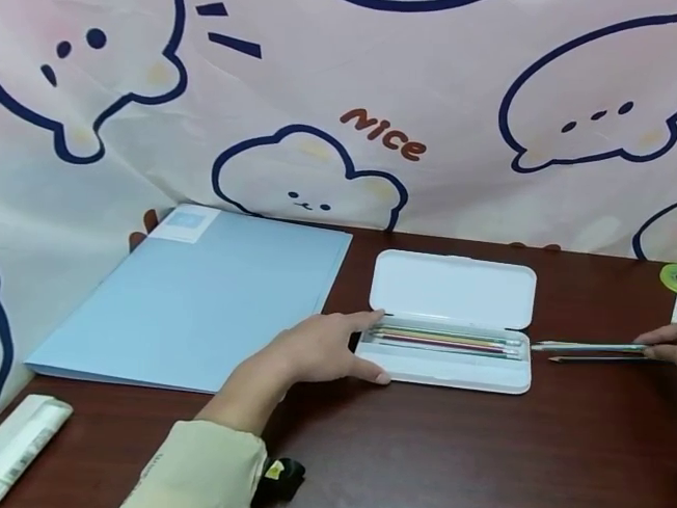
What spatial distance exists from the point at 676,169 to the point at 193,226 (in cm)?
66.5

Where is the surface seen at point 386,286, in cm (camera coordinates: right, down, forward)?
(5.8, 4.5, 61.6)

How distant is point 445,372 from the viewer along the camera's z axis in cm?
54.0

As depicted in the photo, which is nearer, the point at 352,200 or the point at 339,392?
the point at 339,392

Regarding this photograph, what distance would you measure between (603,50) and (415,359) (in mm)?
433

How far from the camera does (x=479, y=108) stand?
542 mm

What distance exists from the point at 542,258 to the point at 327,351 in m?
0.416

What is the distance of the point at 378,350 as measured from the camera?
1.870 feet

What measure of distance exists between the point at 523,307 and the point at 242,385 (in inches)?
13.01

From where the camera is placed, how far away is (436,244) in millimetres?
762

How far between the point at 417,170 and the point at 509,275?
0.625ft

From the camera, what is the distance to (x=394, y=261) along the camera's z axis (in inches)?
24.40

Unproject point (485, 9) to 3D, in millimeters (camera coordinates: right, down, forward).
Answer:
(136, -256, 455)

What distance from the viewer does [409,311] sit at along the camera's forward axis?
0.602m

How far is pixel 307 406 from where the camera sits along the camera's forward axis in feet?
1.771

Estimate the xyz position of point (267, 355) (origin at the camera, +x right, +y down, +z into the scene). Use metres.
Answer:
(-0.061, 0.102, 0.472)

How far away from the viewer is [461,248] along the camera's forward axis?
0.757m

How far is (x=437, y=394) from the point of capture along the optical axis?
537 mm

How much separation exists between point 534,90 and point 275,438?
1.609 ft
